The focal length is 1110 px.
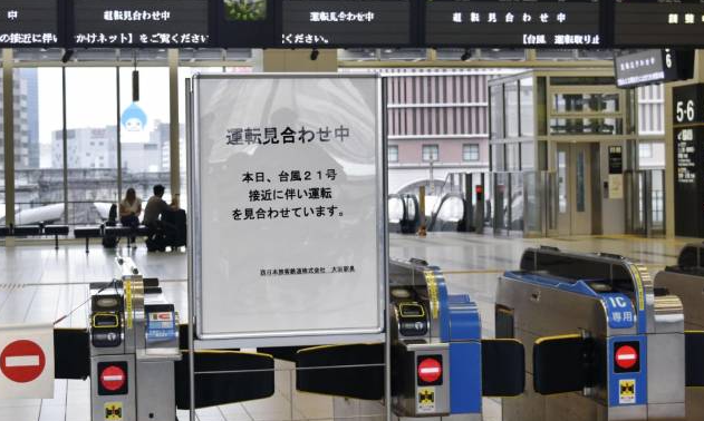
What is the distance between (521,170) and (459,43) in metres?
12.7

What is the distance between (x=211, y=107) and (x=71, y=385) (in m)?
3.70

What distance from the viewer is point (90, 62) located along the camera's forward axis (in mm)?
22599

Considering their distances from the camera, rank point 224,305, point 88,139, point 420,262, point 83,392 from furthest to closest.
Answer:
point 88,139
point 83,392
point 420,262
point 224,305

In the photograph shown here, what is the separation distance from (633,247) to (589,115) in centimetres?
548

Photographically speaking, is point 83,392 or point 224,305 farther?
point 83,392

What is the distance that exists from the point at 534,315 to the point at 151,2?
202 inches

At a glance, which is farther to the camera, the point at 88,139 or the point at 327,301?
the point at 88,139

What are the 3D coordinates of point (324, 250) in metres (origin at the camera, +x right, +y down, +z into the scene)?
(-0.10, 0.15, 4.14)

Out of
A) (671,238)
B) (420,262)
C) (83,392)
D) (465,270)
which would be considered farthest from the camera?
(671,238)

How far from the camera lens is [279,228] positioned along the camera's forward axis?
4091 millimetres

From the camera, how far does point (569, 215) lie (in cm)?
2179

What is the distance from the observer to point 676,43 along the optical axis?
10.2m

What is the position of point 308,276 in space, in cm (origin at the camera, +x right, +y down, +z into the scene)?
(-16, 25, 413)

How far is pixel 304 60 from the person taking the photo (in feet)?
48.7

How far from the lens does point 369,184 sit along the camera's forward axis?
4173mm

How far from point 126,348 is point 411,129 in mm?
51432

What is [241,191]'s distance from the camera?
13.4 ft

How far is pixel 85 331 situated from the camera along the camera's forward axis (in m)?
4.74

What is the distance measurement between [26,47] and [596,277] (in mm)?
5728

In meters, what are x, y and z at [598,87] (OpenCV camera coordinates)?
(4.83, -2.42, 22.01)

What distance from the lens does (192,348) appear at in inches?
159

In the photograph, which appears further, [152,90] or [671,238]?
[152,90]
